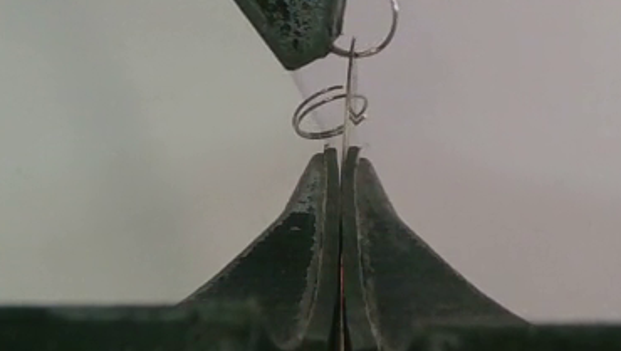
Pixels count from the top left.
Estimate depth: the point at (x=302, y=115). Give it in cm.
86.9 cm
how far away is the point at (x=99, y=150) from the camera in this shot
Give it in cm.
62.2 cm
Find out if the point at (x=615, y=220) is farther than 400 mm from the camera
Yes
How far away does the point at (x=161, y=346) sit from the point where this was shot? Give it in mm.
34 mm
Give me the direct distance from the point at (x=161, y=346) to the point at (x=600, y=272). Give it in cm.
78.7 cm
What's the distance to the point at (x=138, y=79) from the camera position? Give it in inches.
27.3 in
